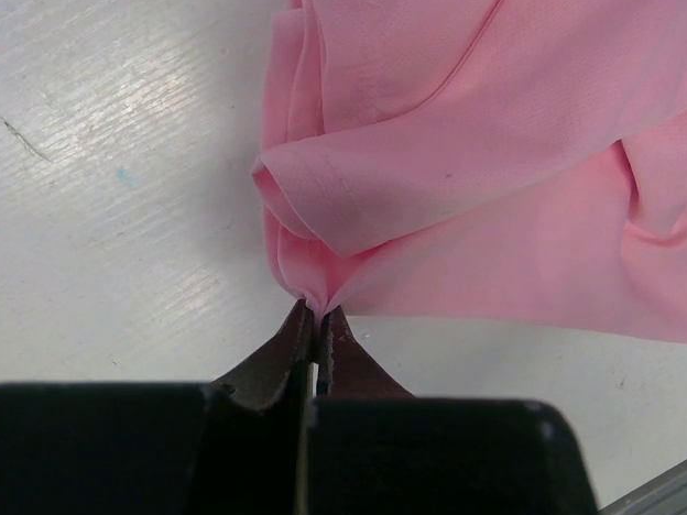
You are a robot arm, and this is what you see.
the surface at 497,292 z distance from camera (m) = 0.20
the surface at 327,18 depth value (m) = 0.14
the surface at 381,54 distance from lens (m) = 0.15
greater camera distance (the surface at 119,304, the surface at 412,401) = surface at 119,304
lens-to-surface at 47,331 distance (m) = 0.17
the surface at 324,87 range from camera (m) = 0.15
